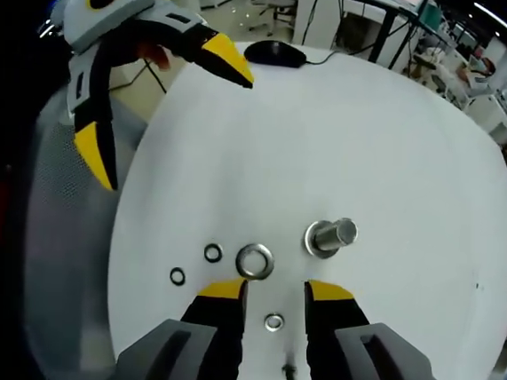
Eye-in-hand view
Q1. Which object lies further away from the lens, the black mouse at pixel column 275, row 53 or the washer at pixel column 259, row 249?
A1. That's the black mouse.

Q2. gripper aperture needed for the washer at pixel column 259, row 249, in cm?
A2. About 3.5 centimeters, judging by the image.

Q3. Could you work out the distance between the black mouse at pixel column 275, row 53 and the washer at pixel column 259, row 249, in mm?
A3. Looks like 304 millimeters.

